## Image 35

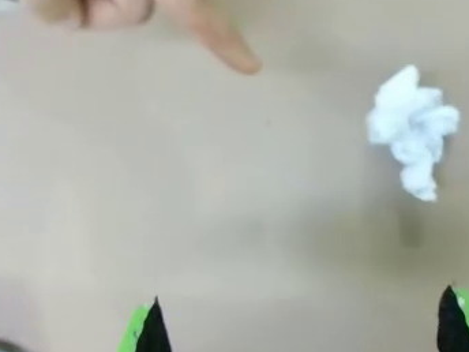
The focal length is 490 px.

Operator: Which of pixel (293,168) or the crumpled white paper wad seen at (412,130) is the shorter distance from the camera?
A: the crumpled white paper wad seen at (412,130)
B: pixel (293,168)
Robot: A
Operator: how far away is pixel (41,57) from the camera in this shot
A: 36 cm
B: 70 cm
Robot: A
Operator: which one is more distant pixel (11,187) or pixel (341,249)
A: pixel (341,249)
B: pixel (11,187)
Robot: B
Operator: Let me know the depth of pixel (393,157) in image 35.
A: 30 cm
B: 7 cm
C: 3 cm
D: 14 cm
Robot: A
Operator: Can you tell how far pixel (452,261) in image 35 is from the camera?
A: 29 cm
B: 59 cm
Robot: A
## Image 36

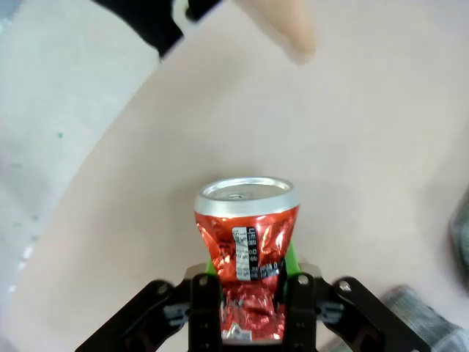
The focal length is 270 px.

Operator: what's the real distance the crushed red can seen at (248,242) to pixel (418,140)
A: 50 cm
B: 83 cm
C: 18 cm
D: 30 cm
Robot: C
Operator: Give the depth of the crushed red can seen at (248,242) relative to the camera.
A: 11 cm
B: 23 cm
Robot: A
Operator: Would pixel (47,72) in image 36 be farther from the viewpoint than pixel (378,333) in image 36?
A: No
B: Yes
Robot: B
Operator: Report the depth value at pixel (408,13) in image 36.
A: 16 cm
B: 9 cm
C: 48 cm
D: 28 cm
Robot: A
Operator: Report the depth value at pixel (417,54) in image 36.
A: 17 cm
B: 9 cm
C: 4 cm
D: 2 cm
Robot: A
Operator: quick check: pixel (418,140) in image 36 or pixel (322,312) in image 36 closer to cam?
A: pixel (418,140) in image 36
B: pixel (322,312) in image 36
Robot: B
